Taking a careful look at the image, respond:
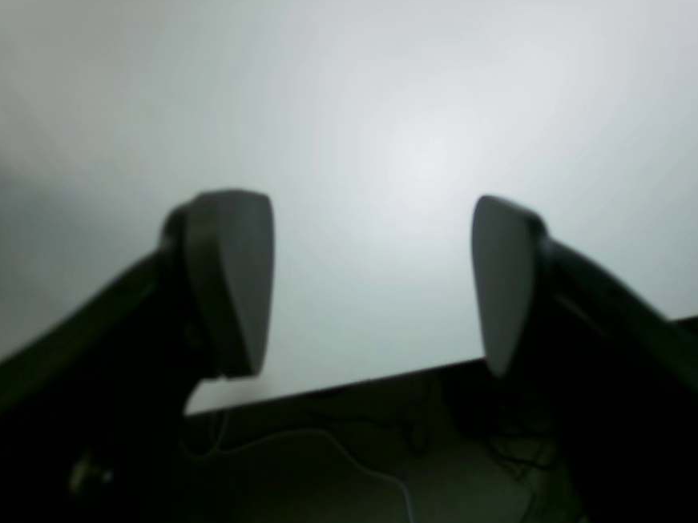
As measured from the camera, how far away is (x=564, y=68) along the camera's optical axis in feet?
0.855

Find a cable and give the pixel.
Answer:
(354, 468)

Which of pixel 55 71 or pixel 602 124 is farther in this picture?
pixel 602 124

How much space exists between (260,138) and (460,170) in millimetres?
102

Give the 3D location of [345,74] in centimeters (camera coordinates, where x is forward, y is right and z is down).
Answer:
(22.0, -0.1, -9.4)

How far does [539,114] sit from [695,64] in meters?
0.151

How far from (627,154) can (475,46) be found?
11.6 centimetres

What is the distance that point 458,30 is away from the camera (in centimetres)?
24.4

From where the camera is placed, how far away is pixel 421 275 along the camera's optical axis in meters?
0.213

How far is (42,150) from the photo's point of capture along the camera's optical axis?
0.181 meters

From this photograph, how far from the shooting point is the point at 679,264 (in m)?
0.259

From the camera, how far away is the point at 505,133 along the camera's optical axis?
0.789 feet

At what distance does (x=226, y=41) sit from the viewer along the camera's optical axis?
0.681ft

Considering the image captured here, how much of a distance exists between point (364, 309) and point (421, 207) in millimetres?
60

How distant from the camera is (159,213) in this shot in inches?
7.38

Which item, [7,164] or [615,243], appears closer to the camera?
[7,164]

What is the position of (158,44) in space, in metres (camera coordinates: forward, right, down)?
(0.199, -0.085, -0.097)
